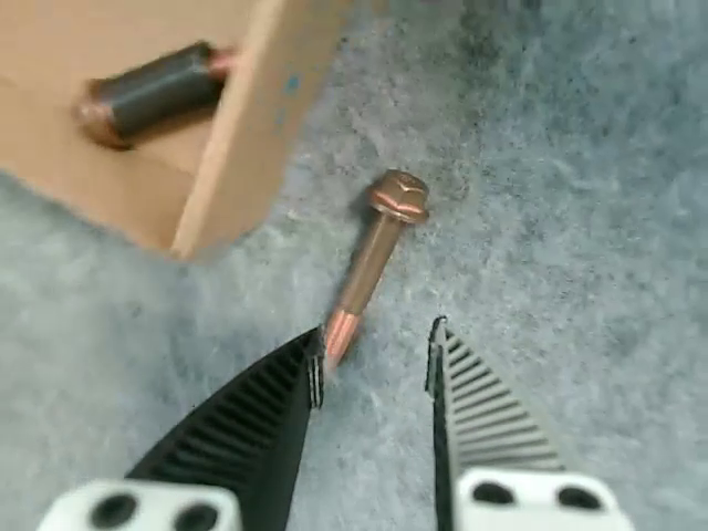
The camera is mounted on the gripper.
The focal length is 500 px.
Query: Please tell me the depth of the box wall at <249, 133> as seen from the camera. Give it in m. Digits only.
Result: 0.121
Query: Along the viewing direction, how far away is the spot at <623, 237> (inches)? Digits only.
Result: 5.9
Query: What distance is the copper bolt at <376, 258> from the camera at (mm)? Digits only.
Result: 162
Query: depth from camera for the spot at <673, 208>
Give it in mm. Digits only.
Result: 144
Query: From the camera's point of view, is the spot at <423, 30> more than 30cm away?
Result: No
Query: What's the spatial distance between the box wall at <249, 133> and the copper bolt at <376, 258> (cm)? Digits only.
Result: 6.0
